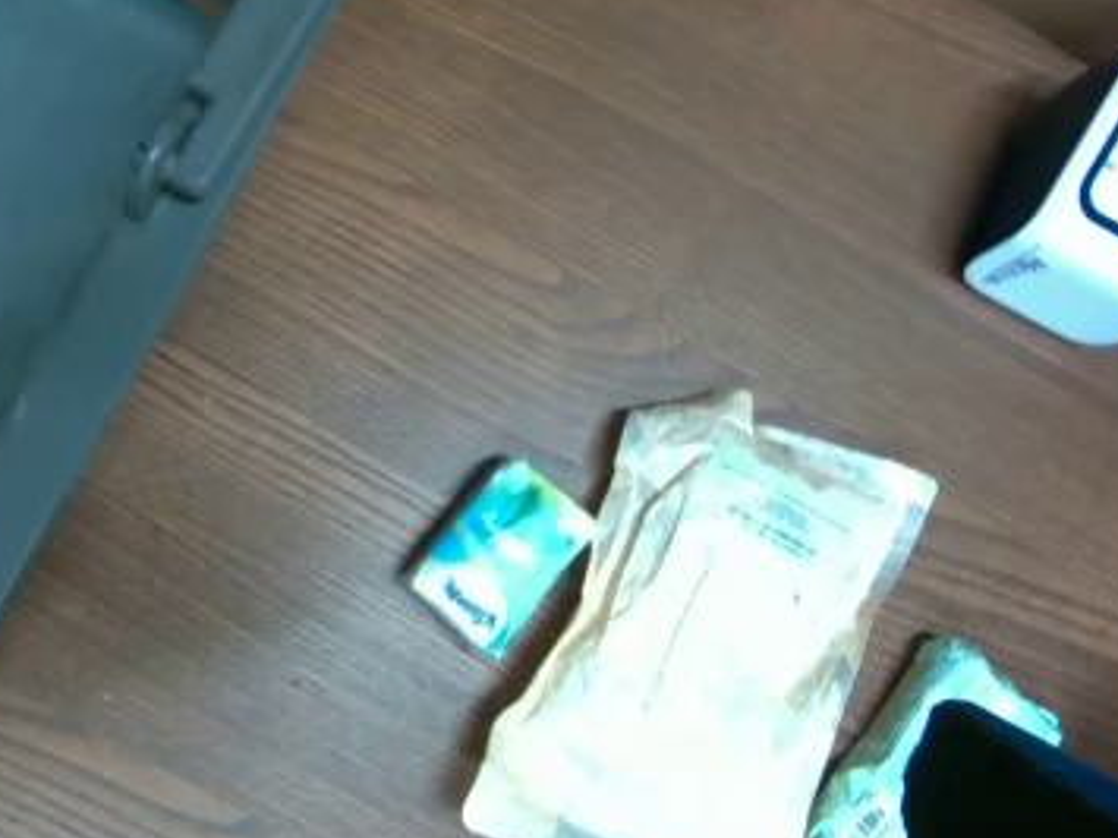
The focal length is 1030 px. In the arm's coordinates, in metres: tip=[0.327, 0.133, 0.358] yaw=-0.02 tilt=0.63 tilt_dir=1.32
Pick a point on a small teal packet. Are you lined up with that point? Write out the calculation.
Small teal packet: pixel (514, 537)
Where the gripper would land, going straight down: (267, 584)
Error right in the picture: about 0.104 m
Error up in the picture: about 0.022 m
Picture right, in the arm's axes = (cos(yaw), sin(yaw)) = (cos(-0.02), sin(-0.02)) = (1.000, -0.020)
Picture up, in the arm's axes = (-sin(yaw), cos(yaw)) = (0.020, 1.000)
Move = error right * picture right + error up * picture up = 0.104 * (1.000, -0.020) + 0.022 * (0.020, 1.000) = (0.104, 0.020) m
Target = tip + move = (0.327, 0.133) + (0.104, 0.020) = (0.431, 0.153) m
Distance to move = sqrt(0.104^2 + 0.020^2) = 0.106 m
Lined up (within 0.02 m)? 0.106 >= 0.02, so no
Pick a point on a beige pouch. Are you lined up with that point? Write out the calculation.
Beige pouch: pixel (662, 741)
Where the gripper would land, going straight down: (267, 584)
Error right in the picture: about 0.168 m
Error up in the picture: about -0.065 m
Picture right, in the arm's axes = (cos(yaw), sin(yaw)) = (cos(-0.02), sin(-0.02)) = (1.000, -0.020)
Picture up, in the arm's axes = (-sin(yaw), cos(yaw)) = (0.020, 1.000)
Move = error right * picture right + error up * picture up = 0.168 * (1.000, -0.020) + (-0.065) * (0.020, 1.000) = (0.167, -0.068) m
Target = tip + move = (0.327, 0.133) + (0.167, -0.068) = (0.494, 0.065) m
Distance to move = sqrt(0.167^2 + (-0.068)^2) = 0.180 m
Lined up (within 0.02 m)? 0.180 >= 0.02, so no
